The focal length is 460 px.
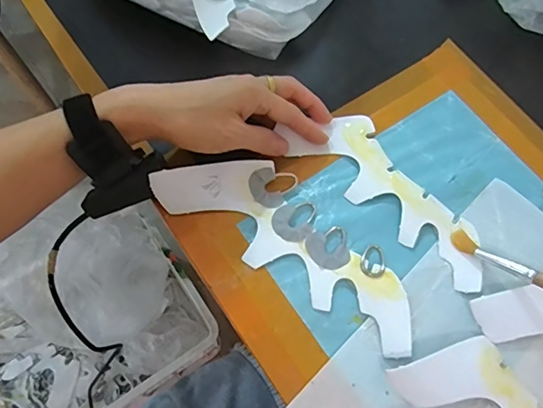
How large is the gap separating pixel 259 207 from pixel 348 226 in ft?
0.247

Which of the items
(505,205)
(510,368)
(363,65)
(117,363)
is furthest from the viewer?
(117,363)

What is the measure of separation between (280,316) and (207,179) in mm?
121

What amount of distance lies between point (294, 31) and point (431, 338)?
11.50 inches

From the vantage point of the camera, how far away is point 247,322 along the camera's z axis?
0.349 m

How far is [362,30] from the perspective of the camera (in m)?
0.471

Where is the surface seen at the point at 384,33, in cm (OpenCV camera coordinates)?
(11.3, -17.1, 46.6)

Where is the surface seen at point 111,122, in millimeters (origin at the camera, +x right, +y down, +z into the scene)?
(-109, -56, 316)

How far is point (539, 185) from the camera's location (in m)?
0.405

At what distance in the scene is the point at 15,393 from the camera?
957 millimetres

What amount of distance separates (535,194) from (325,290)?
0.207 meters

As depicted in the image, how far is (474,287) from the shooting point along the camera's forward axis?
1.188ft

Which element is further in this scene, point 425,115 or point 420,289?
point 425,115

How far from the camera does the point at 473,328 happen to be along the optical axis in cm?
35.1

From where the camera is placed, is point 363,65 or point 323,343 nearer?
point 323,343

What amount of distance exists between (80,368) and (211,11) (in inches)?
31.92

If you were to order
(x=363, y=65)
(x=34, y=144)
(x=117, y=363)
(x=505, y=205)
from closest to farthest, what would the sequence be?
(x=34, y=144)
(x=505, y=205)
(x=363, y=65)
(x=117, y=363)

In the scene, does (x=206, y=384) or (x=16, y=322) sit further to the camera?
(x=16, y=322)

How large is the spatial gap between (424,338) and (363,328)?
1.80 inches

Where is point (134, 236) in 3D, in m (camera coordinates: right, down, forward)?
(-0.230, 0.055, 0.779)

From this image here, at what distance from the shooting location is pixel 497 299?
1.156ft

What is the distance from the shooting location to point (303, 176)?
1.300 feet

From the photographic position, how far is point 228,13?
1.283 ft
